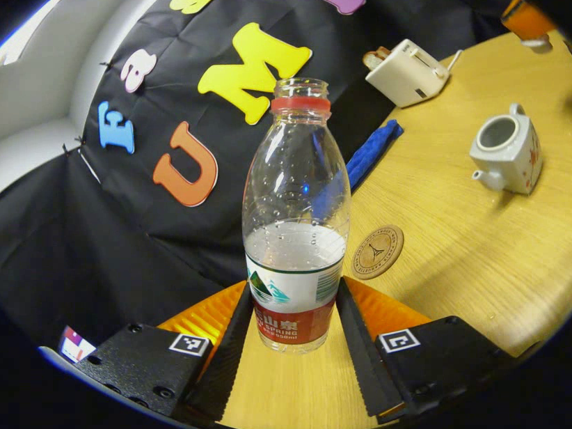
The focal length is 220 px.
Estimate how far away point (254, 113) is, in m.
0.607
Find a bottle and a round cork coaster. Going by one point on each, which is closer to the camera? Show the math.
Bottle: at (296, 198), depth ≈ 9.7 cm
Round cork coaster: at (376, 255), depth ≈ 27.8 cm
Compare the depths: 9.7 < 27.8
Closer to the camera: bottle
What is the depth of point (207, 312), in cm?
9.5
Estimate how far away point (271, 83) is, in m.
0.578
